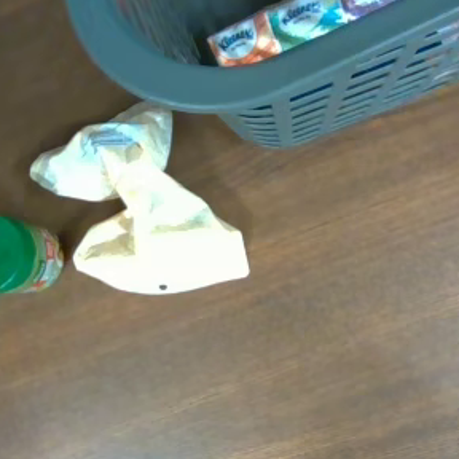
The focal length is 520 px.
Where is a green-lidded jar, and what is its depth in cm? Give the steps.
Location: (5, 252)
Edge pixels: (1, 292), (14, 218)
Apparent span = sqrt((14 - 1)^2 + (292 - 218)^2) = 75 px
Actual span: about 6.2 cm
Distance = focal length * actual span / apparent span = 520 * 6.2 / 75 = 43.0 cm
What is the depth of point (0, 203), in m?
0.529
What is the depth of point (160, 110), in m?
0.484
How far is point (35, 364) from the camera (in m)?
0.500
